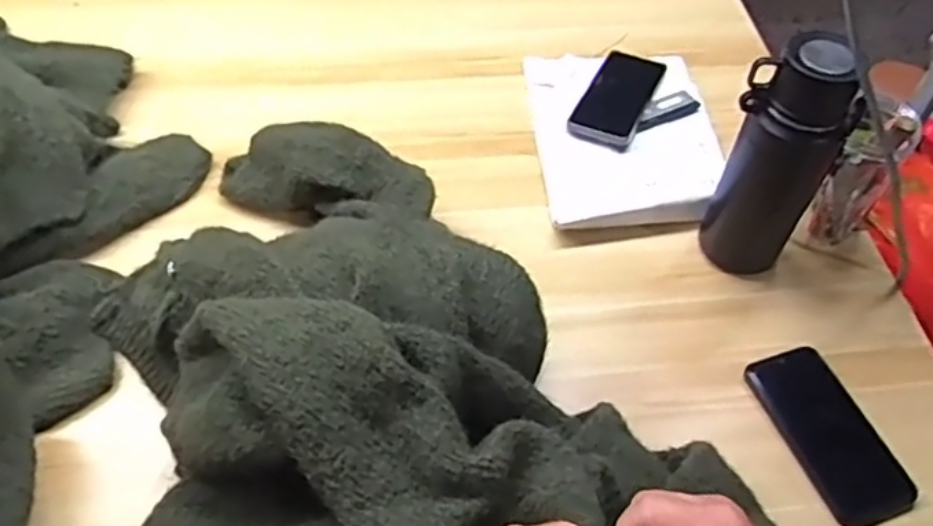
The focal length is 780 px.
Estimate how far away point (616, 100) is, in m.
0.936
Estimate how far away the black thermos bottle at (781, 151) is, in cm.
72.0
